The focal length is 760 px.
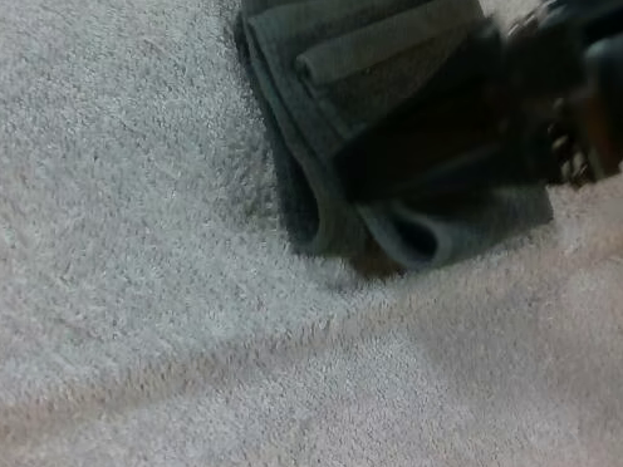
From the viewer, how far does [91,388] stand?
300mm

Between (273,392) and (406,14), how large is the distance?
206 millimetres

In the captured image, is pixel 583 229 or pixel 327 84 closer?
pixel 327 84

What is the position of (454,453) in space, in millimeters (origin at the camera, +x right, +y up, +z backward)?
(71, -110, -378)

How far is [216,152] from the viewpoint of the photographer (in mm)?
358

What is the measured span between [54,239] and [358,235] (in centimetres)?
14.1

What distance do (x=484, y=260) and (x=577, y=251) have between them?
78 millimetres

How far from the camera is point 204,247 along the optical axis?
1.120 ft

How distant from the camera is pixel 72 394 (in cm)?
29.6

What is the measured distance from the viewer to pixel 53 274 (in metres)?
0.30

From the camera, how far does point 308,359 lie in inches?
13.83

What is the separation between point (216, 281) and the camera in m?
0.34

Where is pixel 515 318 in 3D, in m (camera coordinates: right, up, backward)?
(0.114, -0.047, -0.426)

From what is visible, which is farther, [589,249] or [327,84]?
[589,249]

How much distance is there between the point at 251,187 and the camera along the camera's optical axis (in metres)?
0.36

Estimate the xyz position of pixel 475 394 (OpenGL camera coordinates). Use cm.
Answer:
(8.5, -8.4, -39.6)

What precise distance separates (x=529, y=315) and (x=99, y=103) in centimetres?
25.7

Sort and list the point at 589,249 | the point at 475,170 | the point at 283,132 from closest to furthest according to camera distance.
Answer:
the point at 475,170 → the point at 283,132 → the point at 589,249

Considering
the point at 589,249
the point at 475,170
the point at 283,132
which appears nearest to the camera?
the point at 475,170

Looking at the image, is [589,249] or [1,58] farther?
[589,249]

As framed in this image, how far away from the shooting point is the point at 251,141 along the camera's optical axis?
368mm

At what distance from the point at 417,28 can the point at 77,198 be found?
0.20m

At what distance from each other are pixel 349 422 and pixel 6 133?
0.19 metres
